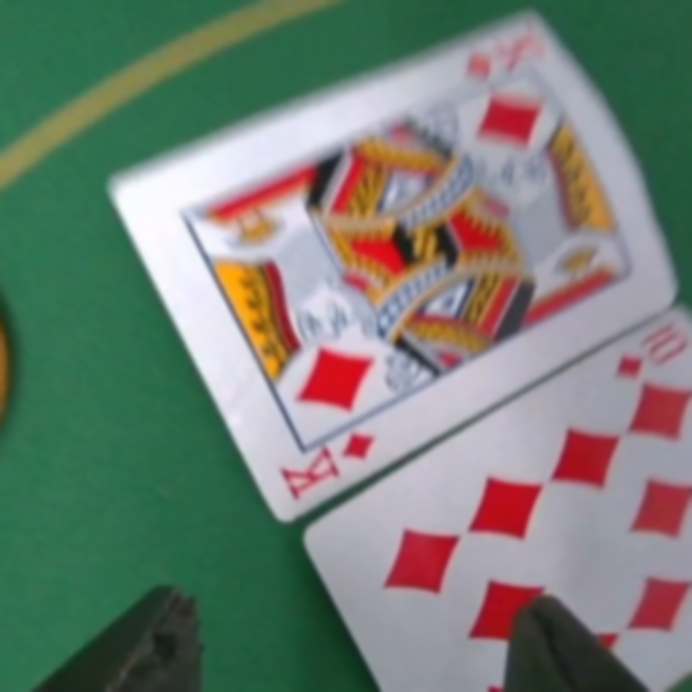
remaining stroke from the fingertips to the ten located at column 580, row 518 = 45 mm
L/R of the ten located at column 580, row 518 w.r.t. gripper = right
